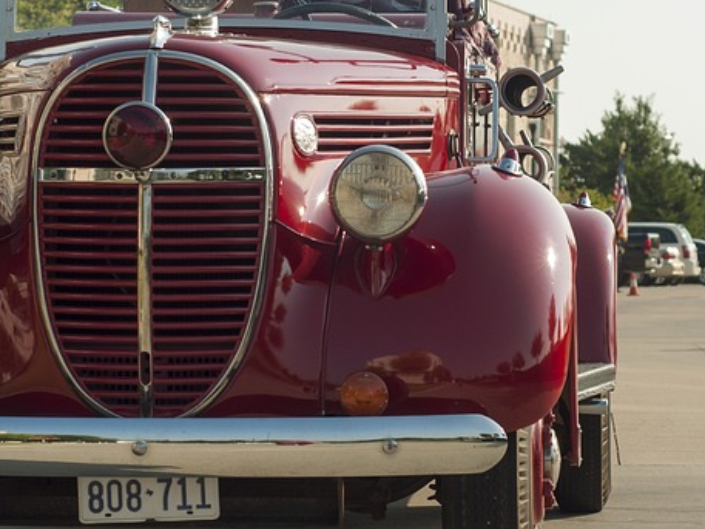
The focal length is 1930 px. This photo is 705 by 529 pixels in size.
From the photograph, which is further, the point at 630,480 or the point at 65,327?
the point at 630,480

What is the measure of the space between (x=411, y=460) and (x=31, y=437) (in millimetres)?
943

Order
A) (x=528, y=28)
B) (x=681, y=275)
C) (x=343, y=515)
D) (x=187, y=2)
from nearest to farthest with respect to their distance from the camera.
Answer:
(x=343, y=515), (x=187, y=2), (x=528, y=28), (x=681, y=275)

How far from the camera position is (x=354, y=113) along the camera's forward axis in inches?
231

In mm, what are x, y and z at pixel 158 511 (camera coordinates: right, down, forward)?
(-494, 628, 4974)

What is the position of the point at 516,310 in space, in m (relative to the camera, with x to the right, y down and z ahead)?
(0.43, 0.12, 5.10)

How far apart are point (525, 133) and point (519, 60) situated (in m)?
0.59

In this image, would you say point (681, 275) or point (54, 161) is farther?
point (681, 275)

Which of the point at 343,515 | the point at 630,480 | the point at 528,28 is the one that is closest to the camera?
the point at 343,515

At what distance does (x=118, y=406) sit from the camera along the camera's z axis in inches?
206

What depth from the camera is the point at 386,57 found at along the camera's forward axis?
6.29m

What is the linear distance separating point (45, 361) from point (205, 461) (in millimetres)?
676

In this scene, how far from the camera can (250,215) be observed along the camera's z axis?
522 cm

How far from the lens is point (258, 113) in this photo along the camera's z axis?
5.28m

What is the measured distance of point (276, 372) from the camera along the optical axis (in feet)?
16.8

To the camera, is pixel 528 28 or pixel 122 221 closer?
pixel 122 221

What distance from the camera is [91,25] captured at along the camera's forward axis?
21.9ft

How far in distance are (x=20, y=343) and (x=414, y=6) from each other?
2310 millimetres

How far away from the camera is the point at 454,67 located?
6793 mm

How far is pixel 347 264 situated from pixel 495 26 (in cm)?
281

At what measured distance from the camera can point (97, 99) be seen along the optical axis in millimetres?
5312

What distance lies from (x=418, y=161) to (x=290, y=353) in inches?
48.8

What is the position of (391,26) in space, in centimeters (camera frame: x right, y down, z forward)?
(13, -82, 662)
